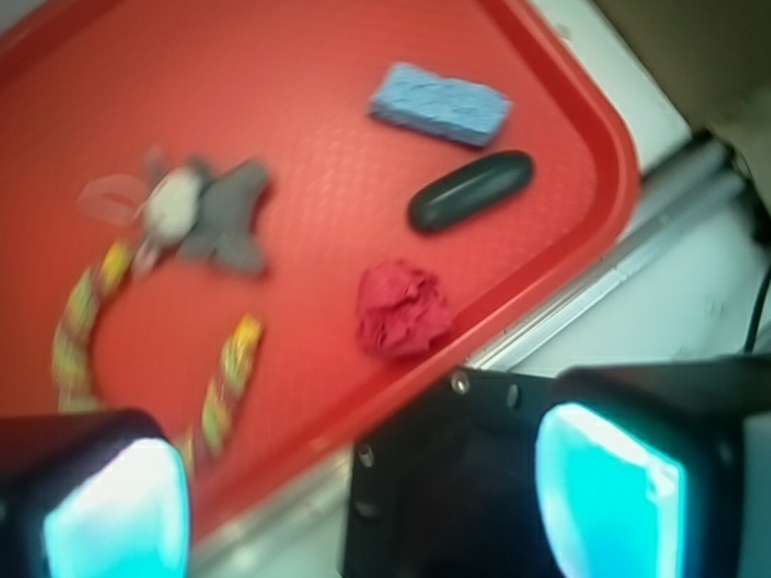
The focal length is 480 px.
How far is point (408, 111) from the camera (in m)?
0.26
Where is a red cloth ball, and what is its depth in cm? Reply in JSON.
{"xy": [404, 312], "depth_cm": 23.0}
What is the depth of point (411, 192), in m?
0.27
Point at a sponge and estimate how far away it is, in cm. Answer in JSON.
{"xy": [454, 110], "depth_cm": 26.0}
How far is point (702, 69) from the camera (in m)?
0.26
